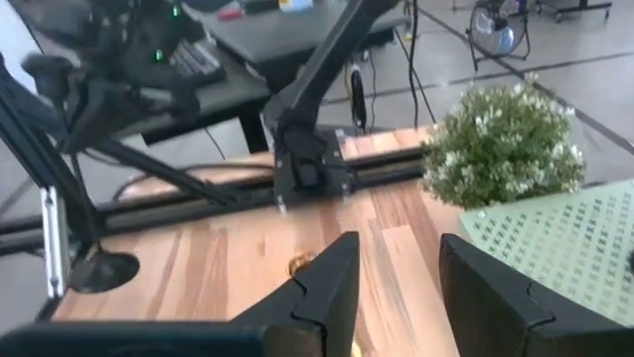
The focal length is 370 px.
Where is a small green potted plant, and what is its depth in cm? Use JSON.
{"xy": [503, 158], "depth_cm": 39.1}
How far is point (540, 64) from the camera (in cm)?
311.4
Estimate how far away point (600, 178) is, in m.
1.909
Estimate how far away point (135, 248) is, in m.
0.575
